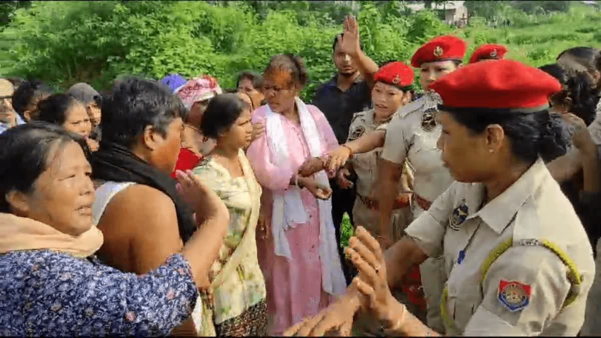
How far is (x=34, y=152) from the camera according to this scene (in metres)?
1.66

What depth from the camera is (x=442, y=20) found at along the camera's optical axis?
15.9 meters

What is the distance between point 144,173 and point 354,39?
2.59 metres

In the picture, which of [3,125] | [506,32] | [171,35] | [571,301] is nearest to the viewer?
[571,301]

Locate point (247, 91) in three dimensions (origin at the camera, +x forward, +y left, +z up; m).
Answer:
(5.57, 0.52, 0.76)

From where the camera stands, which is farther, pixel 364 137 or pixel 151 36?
pixel 151 36

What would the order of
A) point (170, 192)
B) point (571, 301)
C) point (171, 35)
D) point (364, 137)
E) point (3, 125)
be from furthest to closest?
point (171, 35)
point (3, 125)
point (364, 137)
point (170, 192)
point (571, 301)

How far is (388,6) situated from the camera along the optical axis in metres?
13.8

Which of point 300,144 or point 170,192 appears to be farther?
point 300,144

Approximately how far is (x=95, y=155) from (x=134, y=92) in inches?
10.7

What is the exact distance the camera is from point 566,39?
16016mm

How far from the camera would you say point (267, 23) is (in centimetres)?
1608

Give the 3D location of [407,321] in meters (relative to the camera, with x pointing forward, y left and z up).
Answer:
(1.48, -0.28, -0.40)

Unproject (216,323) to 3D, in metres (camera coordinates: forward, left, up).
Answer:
(2.85, 0.42, -0.77)

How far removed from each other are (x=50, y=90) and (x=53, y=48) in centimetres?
937

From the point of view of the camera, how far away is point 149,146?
2.10 metres

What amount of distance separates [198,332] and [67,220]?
70 centimetres

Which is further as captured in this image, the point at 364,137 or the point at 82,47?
the point at 82,47

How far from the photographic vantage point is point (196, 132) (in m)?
3.63

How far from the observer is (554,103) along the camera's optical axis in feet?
10.4

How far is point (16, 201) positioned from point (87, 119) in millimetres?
2106

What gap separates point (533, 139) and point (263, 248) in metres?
2.31

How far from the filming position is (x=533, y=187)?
1.57m
